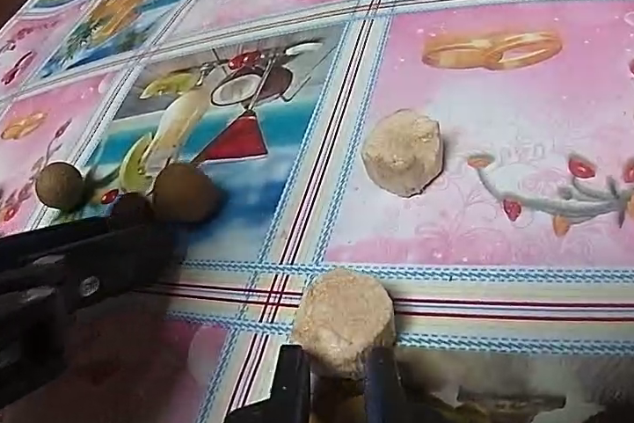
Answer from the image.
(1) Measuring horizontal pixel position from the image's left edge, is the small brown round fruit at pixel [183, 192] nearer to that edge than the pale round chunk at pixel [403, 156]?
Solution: yes
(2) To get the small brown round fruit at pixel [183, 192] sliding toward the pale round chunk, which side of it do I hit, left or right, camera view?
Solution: left
